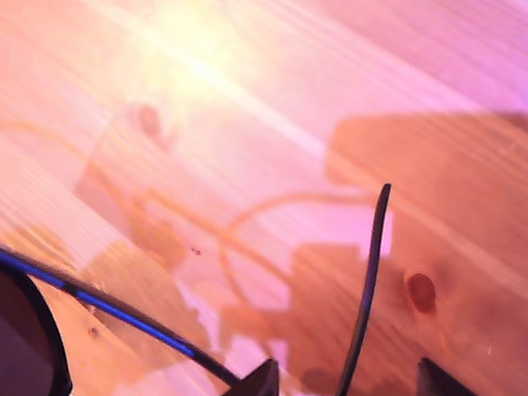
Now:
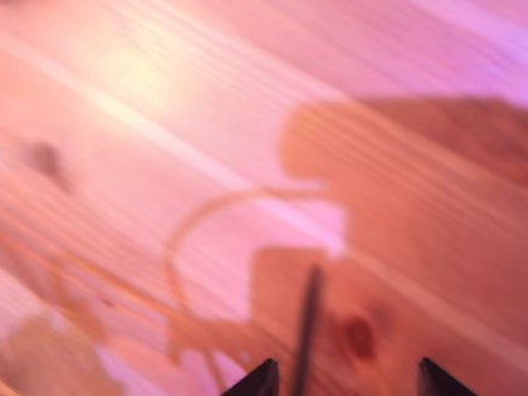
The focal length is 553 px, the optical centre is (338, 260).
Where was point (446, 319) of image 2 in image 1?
[503, 279]
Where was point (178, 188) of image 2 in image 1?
[264, 150]
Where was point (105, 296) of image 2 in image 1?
[192, 244]
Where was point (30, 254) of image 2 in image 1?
[125, 204]
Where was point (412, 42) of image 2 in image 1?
[488, 27]
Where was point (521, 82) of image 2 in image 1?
out of view
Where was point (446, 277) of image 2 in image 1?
[505, 241]
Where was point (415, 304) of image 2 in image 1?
[475, 264]
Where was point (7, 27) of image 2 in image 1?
out of view
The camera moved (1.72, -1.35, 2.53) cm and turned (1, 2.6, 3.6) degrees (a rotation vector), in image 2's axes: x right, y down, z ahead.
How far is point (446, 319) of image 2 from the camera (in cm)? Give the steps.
Match in image 1: (503, 279)
Lens distortion: small
Without the rotation = (503, 279) rotated by (-1, -2.6, -3.6) degrees = (477, 279)
Parallax in y = 279 - 319 = -40 px
Pixels from centre = 279 - 260 = 19 px
Depth = (focal length * move down - pixels from centre * move ahead) / parallax = (553 * (-1.35) - 19 * 2.53) / (-40) = (-746.55 - 48.07) / (-40) = -794.62 / (-40) = 19.9 cm
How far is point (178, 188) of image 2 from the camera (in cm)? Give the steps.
Match in image 1: (264, 150)
Lens distortion: small
Without the rotation = (264, 150) rotated by (-1, -2.6, -3.6) degrees = (232, 165)
Parallax in x = 232 - 178 = 54 px
Pixels from centre = 232 - 338 = -106 px
Depth = (focal length * move right - pixels from centre * move ahead) / parallax = (553 * 1.72 - (-106) * 2.53) / 54 = (951.16 - (-268.18)) / 54 = 1219.34 / 54 = 22.6 cm
